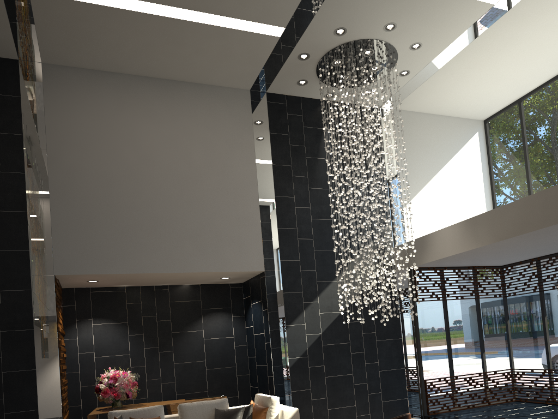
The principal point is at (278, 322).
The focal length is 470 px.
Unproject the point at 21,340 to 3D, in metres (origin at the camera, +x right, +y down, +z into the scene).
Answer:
(-3.57, 0.24, 6.51)

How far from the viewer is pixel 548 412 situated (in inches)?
319

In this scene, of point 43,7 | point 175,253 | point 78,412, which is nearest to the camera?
point 43,7

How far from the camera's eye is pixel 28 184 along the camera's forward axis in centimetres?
669

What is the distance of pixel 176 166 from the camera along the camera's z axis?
7500 mm

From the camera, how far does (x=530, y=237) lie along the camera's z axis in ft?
22.5

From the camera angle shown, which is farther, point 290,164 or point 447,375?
point 447,375

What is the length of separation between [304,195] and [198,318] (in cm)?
295

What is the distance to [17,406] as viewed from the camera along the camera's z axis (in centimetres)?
643

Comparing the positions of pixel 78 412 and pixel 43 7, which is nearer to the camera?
pixel 43 7

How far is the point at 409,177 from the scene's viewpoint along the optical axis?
361 inches

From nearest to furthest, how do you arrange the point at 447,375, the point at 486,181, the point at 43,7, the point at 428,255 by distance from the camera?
the point at 43,7 → the point at 428,255 → the point at 447,375 → the point at 486,181

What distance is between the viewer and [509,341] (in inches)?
382

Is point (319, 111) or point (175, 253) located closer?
point (175, 253)

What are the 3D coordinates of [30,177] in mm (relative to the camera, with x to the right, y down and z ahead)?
(-3544, -2075, 6710)

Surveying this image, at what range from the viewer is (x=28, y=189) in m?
6.68

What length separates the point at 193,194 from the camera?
7.56 meters

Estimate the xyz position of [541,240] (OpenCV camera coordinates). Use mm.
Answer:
(4029, -1252, 7216)

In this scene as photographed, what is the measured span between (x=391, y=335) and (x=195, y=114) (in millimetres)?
5125

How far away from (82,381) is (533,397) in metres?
8.41

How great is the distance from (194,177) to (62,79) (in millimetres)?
2322

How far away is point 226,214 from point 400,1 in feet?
12.5

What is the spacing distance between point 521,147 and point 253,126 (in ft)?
17.4
